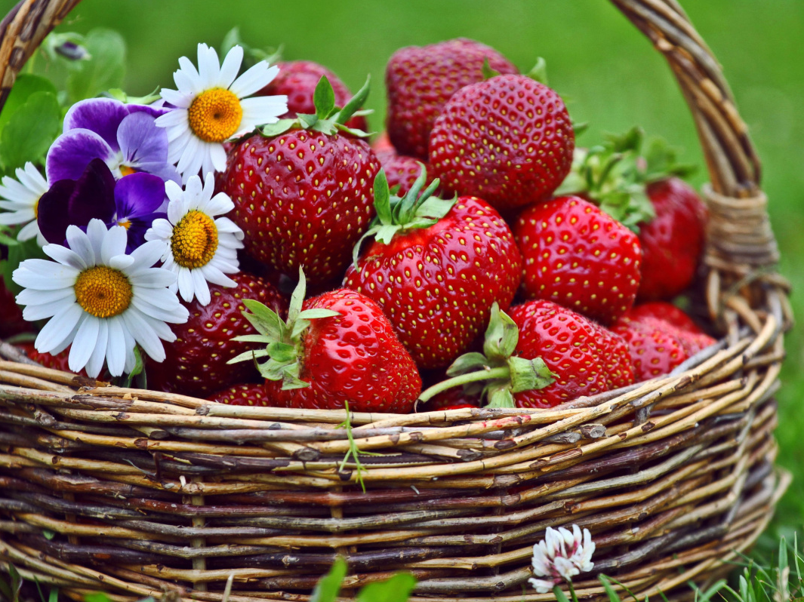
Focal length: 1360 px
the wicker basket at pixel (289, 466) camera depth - 29.7 centimetres
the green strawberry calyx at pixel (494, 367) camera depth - 33.3 centimetres
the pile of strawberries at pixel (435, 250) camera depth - 33.1 centimetres
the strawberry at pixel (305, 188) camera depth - 33.2 centimetres
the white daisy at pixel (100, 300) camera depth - 31.4 centimetres
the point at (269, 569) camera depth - 30.7 centimetres
